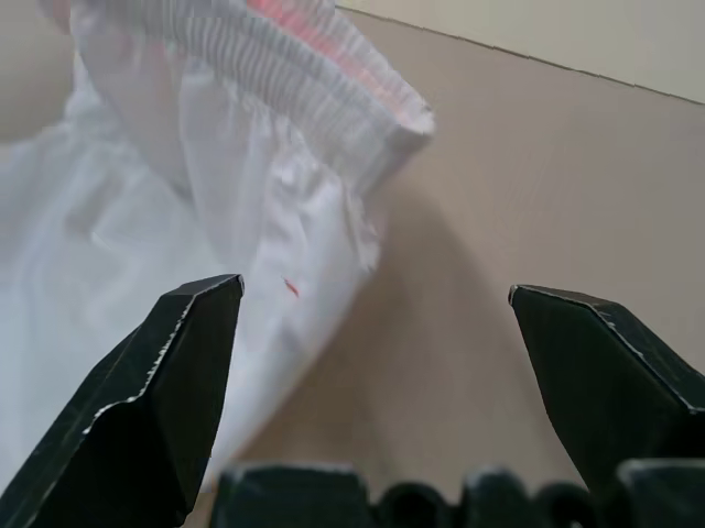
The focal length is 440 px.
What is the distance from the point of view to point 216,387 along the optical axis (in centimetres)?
7.8

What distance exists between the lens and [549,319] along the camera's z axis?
0.283ft

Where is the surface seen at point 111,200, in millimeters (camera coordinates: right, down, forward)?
(-123, -33, 227)

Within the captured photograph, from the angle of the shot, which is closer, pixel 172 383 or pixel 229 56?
pixel 172 383

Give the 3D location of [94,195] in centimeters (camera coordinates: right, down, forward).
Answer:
(-13.4, -3.6, 23.0)

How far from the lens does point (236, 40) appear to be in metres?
0.118

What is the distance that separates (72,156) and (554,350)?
26.8cm

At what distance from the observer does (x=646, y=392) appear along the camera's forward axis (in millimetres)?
61

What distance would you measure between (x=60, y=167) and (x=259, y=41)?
0.197m

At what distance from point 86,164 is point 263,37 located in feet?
0.579

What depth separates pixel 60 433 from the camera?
2.14 inches

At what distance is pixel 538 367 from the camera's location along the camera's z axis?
9.0cm

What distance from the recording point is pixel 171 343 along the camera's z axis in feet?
0.208

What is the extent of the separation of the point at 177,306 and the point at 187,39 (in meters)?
0.098

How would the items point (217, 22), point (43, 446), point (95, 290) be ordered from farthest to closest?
point (95, 290), point (217, 22), point (43, 446)

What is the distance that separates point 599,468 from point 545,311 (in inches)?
1.16

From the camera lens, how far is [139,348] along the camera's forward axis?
0.063 m

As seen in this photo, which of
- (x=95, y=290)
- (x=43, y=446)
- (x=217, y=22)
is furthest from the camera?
(x=95, y=290)

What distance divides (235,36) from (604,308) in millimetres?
110

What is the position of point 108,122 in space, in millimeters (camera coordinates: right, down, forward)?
(-134, -79, 242)

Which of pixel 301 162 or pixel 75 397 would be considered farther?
pixel 301 162

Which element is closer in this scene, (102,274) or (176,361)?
(176,361)

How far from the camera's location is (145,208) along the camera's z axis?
0.726ft
